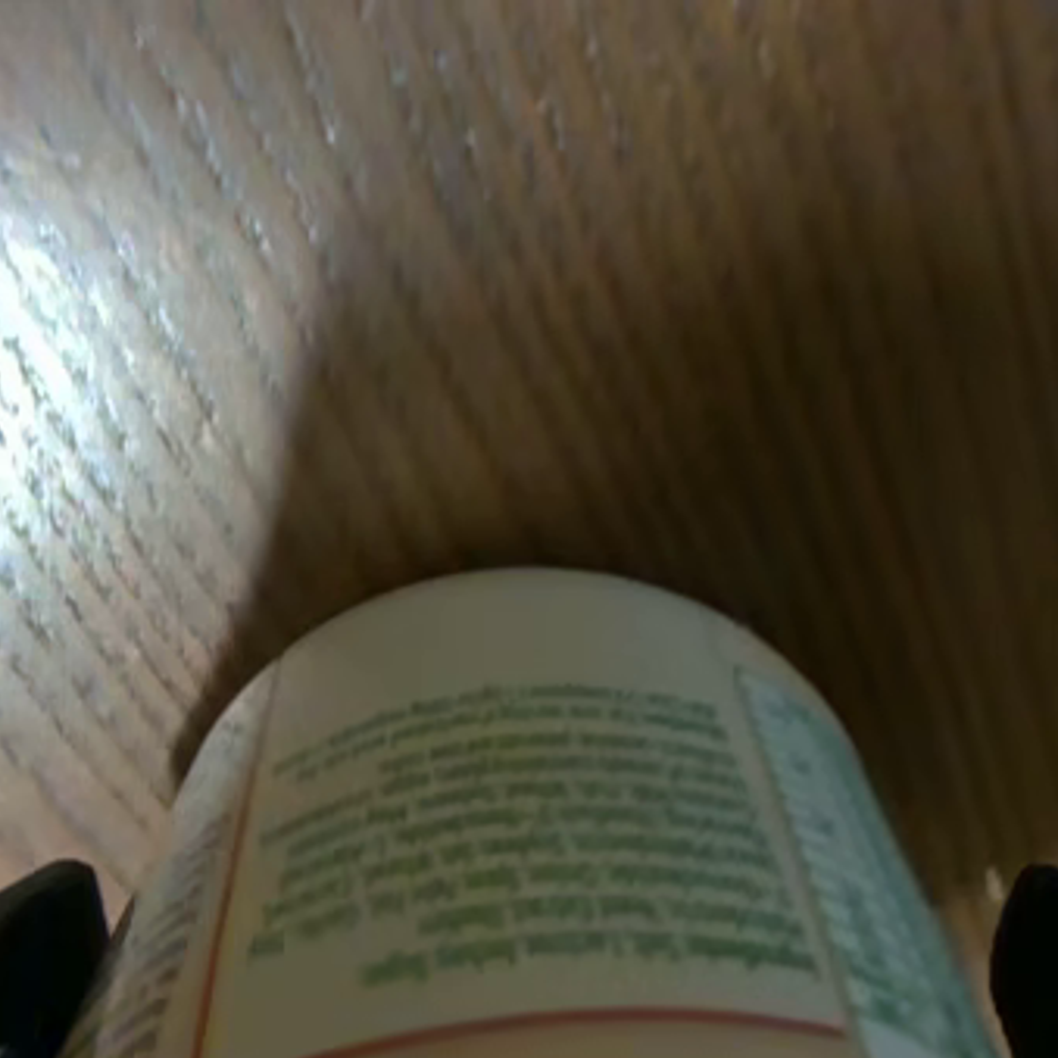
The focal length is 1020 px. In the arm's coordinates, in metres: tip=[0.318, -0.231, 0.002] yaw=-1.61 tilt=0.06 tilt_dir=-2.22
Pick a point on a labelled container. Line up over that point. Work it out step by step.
Labelled container: pixel (529, 900)
Going straight down, the gripper lands at: (526, 829)
Error right in the image ~ -0.002 m
Error up in the image ~ 0.029 m (measured parallel to the ground, though from here the point appears below the landing spot)
Image right, in the arm's axes = (cos(yaw), sin(yaw)) = (cos(-1.61), sin(-1.61)) = (-0.039, -0.999)
Image up, in the arm's axes = (-sin(yaw), cos(yaw)) = (0.999, -0.039)
Move = error right * image right + error up * image up = -0.002 * (-0.039, -0.999) + 0.029 * (0.999, -0.039) = (0.029, 0.001) m
Goal = tip + move = (0.318, -0.231) + (0.029, 0.001) = (0.347, -0.230) m
Distance to move = sqrt(0.029**2 + 0.001**2) = 0.029 m
Lined up before moving (within 0.02 m)? 0.029 >= 0.02, so no
